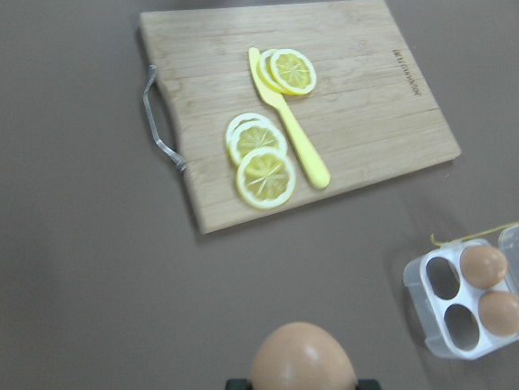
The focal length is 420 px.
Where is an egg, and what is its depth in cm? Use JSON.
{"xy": [300, 357], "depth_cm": 15.4}
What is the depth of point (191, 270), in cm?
36.7
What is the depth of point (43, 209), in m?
0.348
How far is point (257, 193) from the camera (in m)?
0.394
